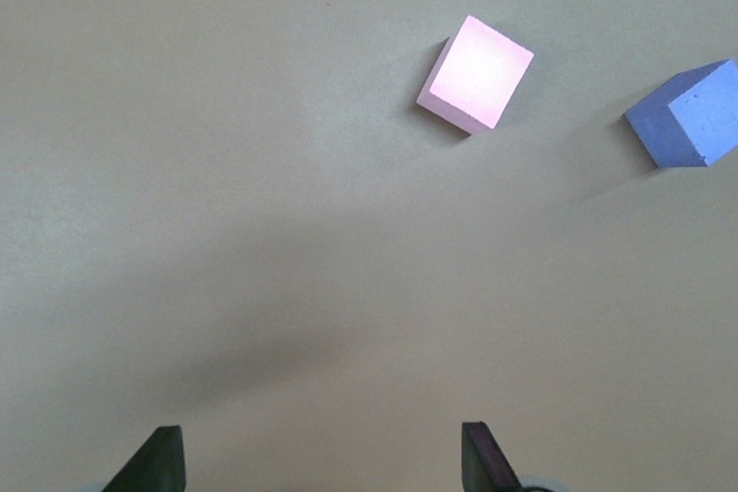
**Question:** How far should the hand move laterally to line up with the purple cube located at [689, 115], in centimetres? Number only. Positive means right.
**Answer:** 27.4

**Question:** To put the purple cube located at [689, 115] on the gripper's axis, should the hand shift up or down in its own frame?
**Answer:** up

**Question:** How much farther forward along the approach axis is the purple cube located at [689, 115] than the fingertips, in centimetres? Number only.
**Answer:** 21.8

